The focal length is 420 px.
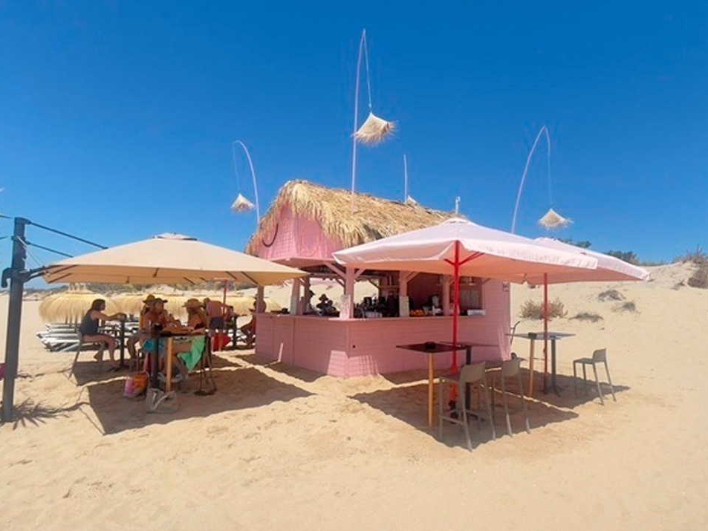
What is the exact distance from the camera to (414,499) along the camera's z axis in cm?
344

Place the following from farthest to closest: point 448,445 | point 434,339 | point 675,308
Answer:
1. point 675,308
2. point 434,339
3. point 448,445

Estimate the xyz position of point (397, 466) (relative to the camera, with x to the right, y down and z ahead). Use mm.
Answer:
(413, 1914, 4055)

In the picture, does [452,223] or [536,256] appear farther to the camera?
[452,223]

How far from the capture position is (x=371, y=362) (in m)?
8.15

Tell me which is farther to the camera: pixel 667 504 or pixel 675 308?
pixel 675 308

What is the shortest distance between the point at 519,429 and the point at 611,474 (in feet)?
4.08

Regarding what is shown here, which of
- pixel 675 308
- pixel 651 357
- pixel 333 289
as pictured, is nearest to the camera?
pixel 651 357

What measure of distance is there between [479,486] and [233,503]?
2.05m

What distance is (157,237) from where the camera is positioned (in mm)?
6557

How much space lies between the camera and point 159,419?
5316mm

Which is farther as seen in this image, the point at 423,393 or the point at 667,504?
the point at 423,393

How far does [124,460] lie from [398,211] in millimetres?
8307

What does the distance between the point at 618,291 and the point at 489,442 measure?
18906mm

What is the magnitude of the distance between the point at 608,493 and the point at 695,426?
289 cm

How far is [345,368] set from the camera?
25.7ft

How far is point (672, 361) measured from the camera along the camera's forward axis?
1067 cm

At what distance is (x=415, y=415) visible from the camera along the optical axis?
566 cm

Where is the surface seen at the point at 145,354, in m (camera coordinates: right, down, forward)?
(-3.36, 1.43, 6.70)

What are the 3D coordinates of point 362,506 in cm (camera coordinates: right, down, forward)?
(6, 188, 332)

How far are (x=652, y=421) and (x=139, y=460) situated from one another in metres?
6.25

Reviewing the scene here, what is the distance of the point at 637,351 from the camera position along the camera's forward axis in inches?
476

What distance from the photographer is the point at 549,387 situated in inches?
297
